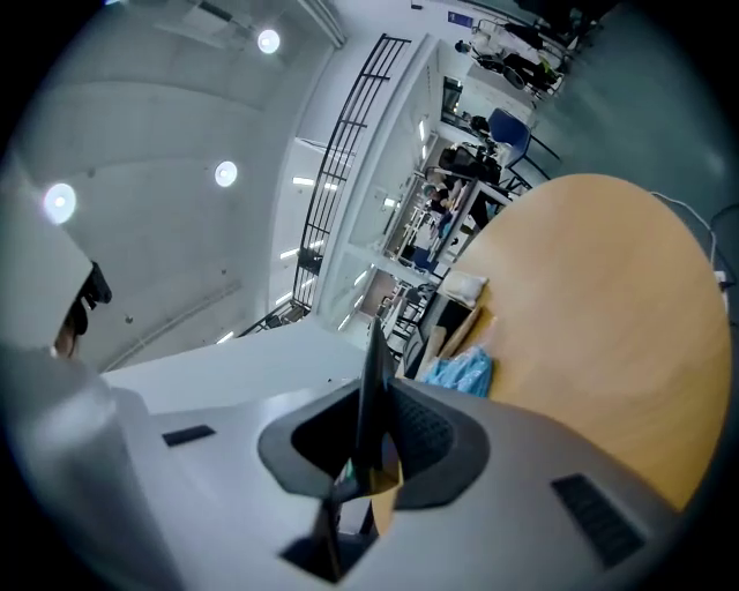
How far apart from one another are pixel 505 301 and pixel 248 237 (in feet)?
15.730

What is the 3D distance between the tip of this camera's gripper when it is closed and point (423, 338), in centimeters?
40.9

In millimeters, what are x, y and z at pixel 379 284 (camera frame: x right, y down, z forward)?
(164, -294, 5099)

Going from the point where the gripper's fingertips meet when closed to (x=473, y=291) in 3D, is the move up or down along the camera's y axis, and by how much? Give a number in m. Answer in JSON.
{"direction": "up", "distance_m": 0.062}

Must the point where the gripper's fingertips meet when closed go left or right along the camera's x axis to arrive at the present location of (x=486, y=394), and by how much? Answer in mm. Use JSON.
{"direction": "right", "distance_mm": 204}

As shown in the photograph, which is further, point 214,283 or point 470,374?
point 214,283

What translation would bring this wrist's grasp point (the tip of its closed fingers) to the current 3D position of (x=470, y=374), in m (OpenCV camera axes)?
(0.175, 0.086, 0.158)

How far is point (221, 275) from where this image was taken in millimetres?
3341

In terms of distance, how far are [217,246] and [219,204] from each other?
35.62 inches

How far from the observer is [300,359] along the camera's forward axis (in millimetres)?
2089

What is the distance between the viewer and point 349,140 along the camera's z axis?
2.872 metres

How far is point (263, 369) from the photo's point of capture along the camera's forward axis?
168.2 cm

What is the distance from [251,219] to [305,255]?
156.0 centimetres

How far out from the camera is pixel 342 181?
3.299 metres

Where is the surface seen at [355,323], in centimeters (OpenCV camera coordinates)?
(-56.7, 89.0, 522.0)

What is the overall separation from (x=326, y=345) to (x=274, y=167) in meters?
3.956

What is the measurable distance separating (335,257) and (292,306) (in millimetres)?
1980

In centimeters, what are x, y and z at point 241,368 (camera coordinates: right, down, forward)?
(-142.8, 80.6, 154.0)

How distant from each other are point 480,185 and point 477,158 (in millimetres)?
1368

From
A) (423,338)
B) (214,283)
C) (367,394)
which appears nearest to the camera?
(367,394)

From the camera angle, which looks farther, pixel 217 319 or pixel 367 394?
pixel 217 319

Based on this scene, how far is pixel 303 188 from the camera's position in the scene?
405.9 cm

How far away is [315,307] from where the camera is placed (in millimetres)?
4282

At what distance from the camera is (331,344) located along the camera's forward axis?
265.0 cm

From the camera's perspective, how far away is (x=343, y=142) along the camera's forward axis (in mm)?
2916

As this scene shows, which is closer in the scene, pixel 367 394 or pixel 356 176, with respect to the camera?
pixel 367 394

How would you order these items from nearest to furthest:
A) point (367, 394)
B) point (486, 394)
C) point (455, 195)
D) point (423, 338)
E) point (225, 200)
point (367, 394) → point (486, 394) → point (423, 338) → point (455, 195) → point (225, 200)
